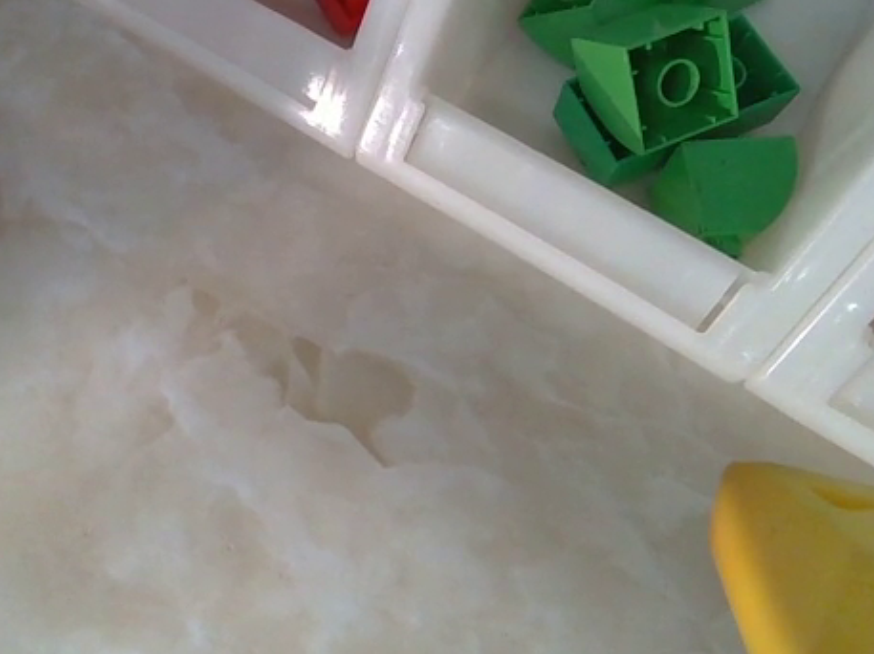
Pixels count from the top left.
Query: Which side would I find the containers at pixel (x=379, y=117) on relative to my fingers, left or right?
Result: right
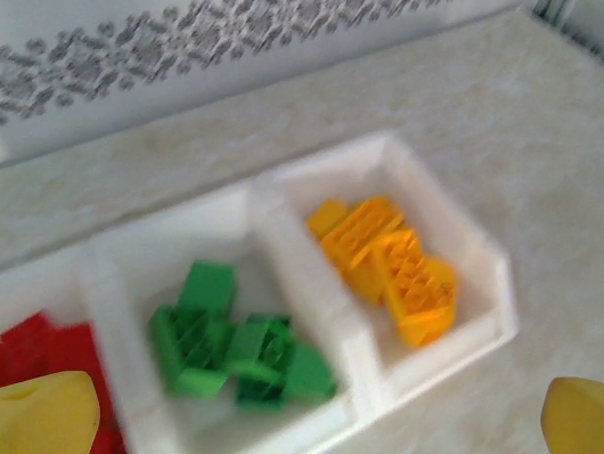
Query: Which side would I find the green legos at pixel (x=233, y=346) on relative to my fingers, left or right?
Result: left
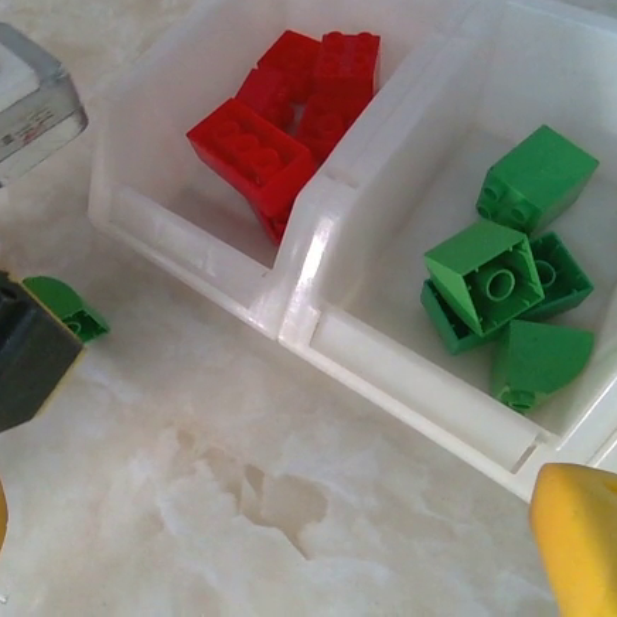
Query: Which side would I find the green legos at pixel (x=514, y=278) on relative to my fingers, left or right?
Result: right
